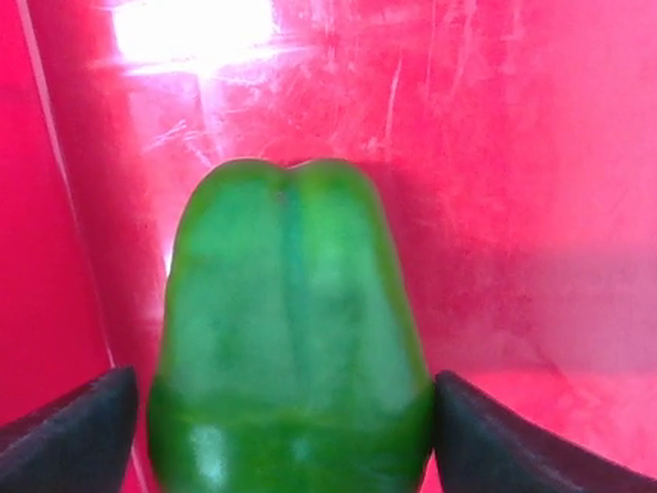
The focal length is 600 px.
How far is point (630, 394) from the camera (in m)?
0.18
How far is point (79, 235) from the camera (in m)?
0.19
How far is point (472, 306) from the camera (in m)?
0.18
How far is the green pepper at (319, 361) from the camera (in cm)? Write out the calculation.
Physical span ≈ 5.7 cm
Edge pixels: (158, 361), (423, 361)
Apparent span = 423 - 158 = 265 px
Depth = focal length * physical span / apparent span = 600 * 5.7 / 265 = 12.9 cm
